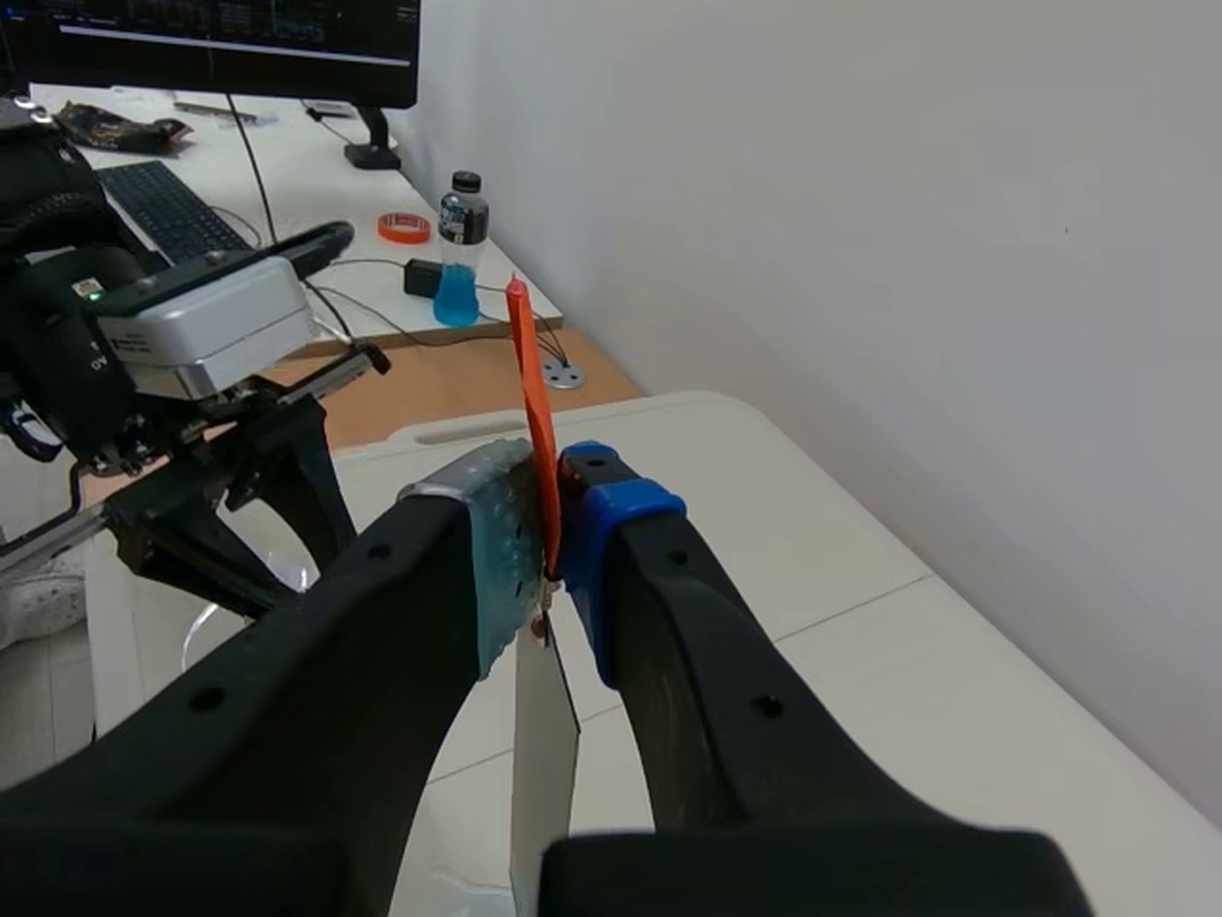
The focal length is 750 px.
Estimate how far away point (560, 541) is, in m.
0.123
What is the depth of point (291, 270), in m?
0.217
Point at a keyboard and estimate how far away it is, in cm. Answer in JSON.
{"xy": [163, 203], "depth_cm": 120.9}
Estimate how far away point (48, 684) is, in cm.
130.9
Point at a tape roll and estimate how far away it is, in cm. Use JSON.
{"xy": [398, 228], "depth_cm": 131.6}
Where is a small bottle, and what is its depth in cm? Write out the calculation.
Location: (455, 268)
Opposite edges: (457, 325), (466, 173)
Size in the image = √((466 − 457)² + (325 − 173)²) = 152 px
True size ≈ 22.5 cm
Distance = focal length × true size ÷ size in the image = 750 × 22.5 ÷ 152 = 111.0 cm
